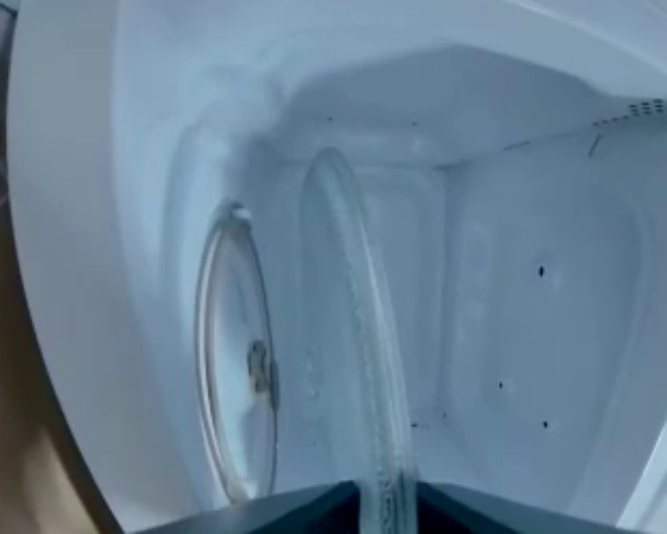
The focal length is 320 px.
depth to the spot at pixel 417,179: 32 centimeters
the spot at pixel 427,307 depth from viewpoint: 34 centimeters
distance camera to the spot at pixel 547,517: 5 centimeters
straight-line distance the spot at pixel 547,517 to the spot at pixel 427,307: 29 centimeters
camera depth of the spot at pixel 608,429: 11 centimeters
